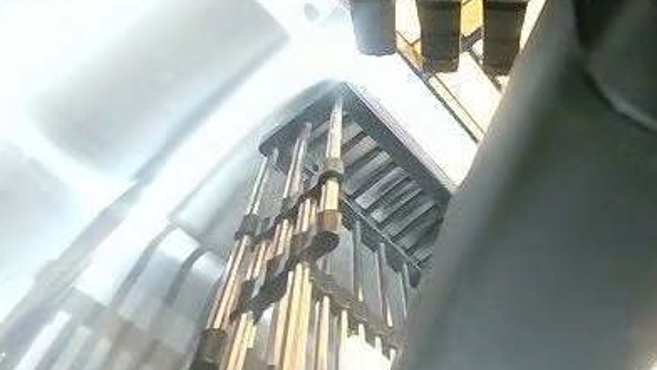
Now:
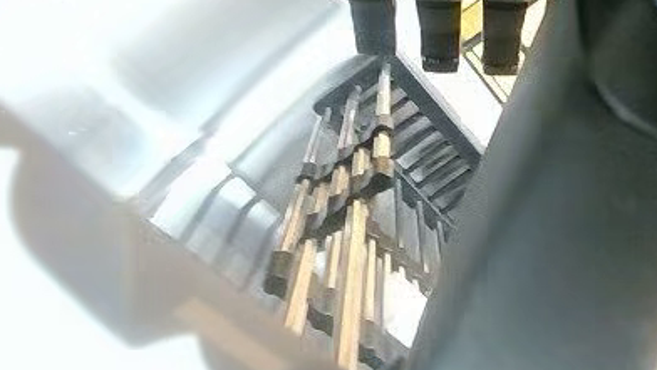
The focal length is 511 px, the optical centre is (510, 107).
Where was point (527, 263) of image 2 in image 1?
moved
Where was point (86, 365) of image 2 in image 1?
out of view
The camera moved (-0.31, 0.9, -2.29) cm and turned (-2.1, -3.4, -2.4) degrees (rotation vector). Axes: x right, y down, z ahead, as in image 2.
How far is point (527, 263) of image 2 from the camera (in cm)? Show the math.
Match in image 1: it moved, so can't triangulate
Estimated depth ≈ 6.8 cm
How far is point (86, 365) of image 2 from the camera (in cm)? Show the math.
Match in image 1: out of view, so can't triangulate
Estimated depth ≈ 8.2 cm
